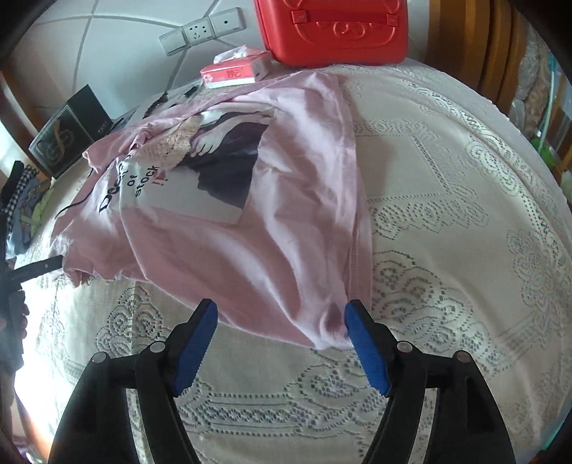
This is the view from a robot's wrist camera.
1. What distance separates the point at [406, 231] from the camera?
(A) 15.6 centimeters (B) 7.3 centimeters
(A) 15.6 centimeters
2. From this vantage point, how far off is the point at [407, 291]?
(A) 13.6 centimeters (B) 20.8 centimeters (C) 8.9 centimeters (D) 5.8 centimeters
(A) 13.6 centimeters
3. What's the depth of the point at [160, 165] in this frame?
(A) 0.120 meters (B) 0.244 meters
(B) 0.244 meters
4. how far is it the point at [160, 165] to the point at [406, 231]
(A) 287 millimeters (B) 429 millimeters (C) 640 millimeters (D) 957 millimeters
(A) 287 millimeters
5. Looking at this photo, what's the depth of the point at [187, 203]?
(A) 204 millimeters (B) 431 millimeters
(A) 204 millimeters
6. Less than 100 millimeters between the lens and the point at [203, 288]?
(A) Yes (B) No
(B) No
